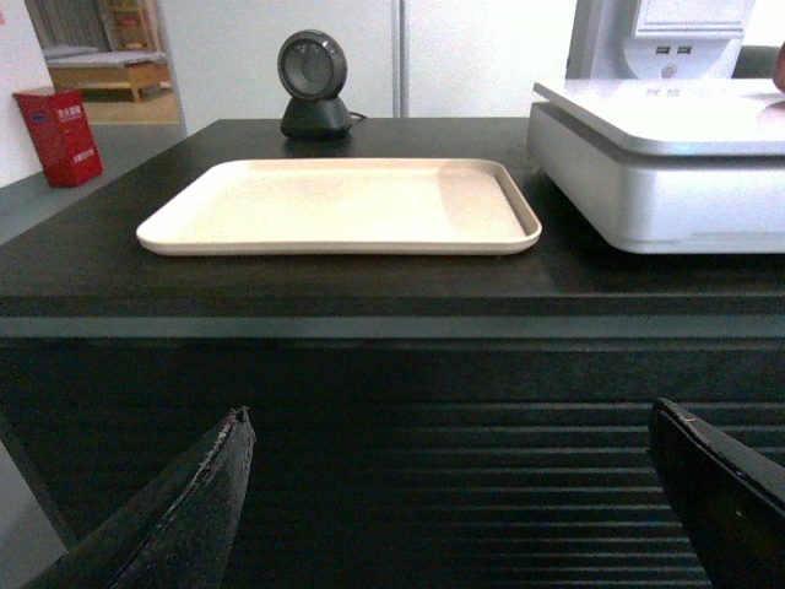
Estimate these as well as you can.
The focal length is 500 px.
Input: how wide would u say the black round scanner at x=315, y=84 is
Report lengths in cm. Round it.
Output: 8 cm
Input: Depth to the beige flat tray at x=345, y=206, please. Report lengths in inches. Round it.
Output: 18 in
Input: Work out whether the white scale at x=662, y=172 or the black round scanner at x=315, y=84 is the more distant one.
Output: the black round scanner
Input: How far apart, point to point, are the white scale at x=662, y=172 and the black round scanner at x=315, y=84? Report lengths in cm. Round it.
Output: 51 cm
